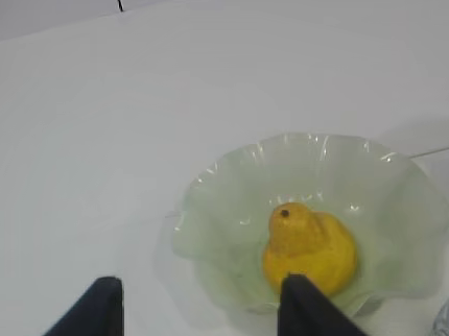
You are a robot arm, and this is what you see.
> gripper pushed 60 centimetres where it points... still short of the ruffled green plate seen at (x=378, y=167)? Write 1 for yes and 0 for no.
0
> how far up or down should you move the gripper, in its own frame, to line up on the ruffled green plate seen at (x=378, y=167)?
8.5 centimetres down.
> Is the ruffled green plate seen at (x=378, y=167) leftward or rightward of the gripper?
Right.
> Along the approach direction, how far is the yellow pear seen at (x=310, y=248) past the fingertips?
23.5 centimetres.
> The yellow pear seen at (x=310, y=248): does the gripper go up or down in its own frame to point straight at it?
Down.
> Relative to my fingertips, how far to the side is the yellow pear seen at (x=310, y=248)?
8.5 centimetres right.
